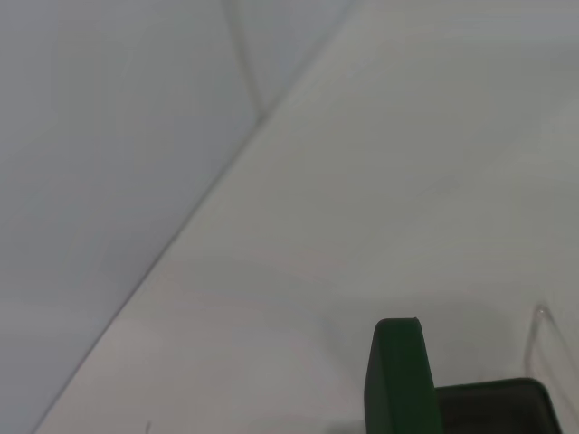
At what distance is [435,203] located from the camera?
38.5 cm

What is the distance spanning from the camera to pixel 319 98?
0.512 metres

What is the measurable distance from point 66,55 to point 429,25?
37.5 centimetres

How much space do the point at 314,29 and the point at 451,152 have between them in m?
0.229

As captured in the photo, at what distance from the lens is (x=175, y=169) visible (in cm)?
41.0

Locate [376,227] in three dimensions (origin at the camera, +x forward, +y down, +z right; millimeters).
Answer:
(384, 5, 65)

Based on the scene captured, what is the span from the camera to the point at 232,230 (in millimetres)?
419

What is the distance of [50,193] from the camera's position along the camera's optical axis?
31.3 cm

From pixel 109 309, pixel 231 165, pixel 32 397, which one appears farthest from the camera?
pixel 231 165

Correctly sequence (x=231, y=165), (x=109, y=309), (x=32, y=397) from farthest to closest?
(x=231, y=165)
(x=109, y=309)
(x=32, y=397)

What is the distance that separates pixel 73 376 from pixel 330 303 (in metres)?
0.172

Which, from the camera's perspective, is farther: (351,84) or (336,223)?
(351,84)

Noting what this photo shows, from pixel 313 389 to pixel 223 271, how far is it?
11.5cm

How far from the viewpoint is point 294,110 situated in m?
0.507

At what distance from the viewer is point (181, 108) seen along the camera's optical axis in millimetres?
403

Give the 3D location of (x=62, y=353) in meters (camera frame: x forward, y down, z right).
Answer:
(0.346, 0.083, -0.137)

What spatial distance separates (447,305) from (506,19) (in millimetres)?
331

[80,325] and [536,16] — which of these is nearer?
[80,325]

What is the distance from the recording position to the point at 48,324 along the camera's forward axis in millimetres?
330

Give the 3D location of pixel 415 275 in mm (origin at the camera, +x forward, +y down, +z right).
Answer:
(349, 35, 83)

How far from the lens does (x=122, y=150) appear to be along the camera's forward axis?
1.175 ft

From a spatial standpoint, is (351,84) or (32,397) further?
(351,84)

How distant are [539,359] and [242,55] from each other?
12.54 inches
